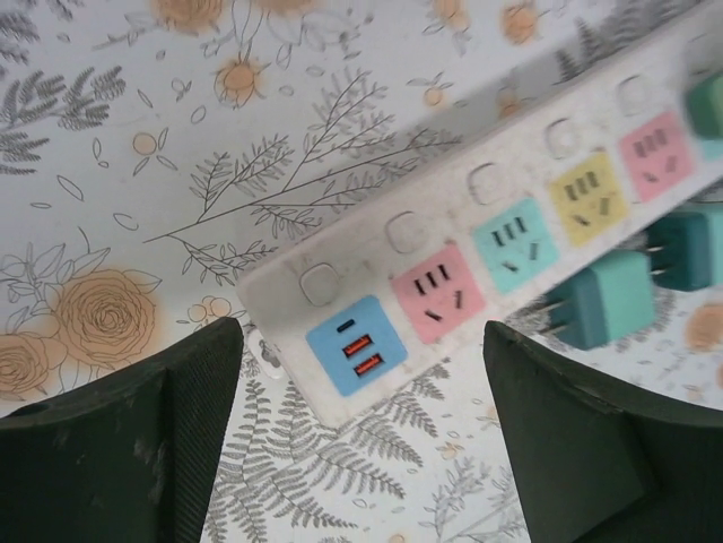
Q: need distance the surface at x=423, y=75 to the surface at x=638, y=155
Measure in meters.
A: Around 0.109 meters.
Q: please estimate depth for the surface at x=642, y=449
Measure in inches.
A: Around 2.6 inches.
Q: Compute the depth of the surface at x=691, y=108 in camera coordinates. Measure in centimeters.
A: Around 20.7 centimeters.
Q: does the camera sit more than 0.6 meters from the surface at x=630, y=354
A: Nope.
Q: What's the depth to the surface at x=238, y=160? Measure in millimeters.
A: Around 197 millimeters.
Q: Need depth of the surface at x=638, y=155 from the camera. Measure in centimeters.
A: Around 20.6 centimeters.
